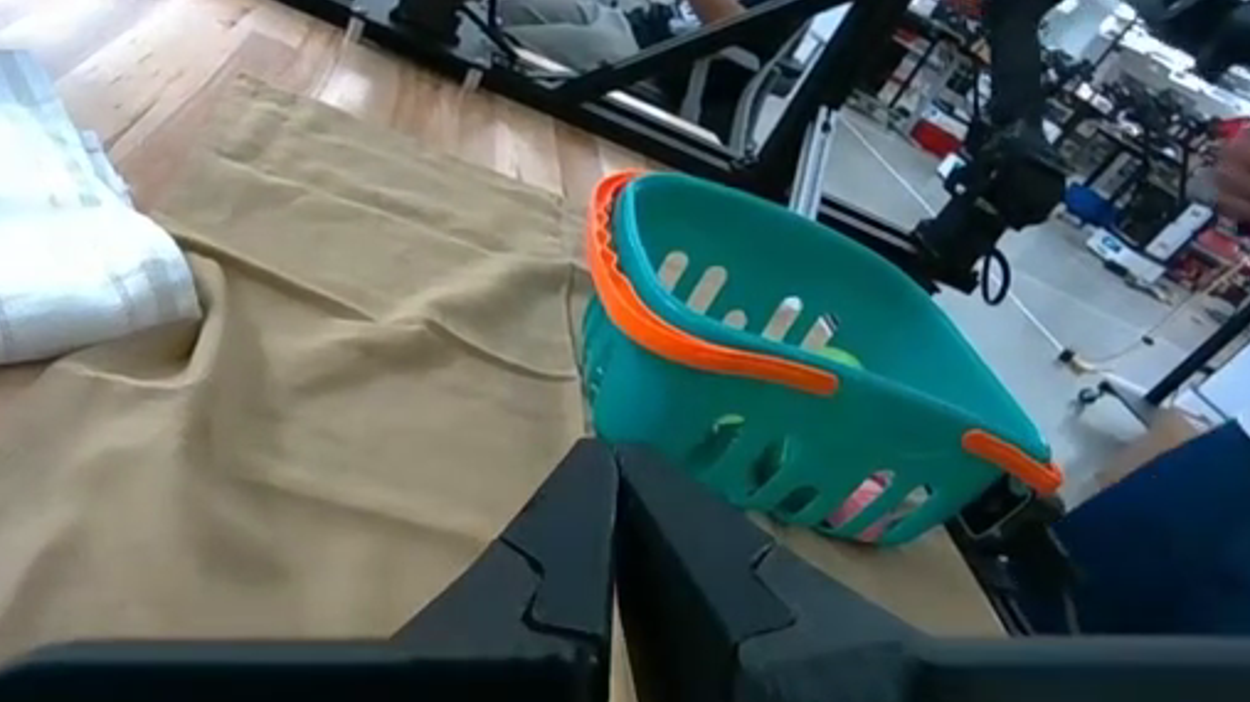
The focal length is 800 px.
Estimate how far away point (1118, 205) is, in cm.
489.9
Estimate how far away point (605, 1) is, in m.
2.001
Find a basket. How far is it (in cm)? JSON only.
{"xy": [785, 368], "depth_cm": 30.6}
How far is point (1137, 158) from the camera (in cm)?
479.9
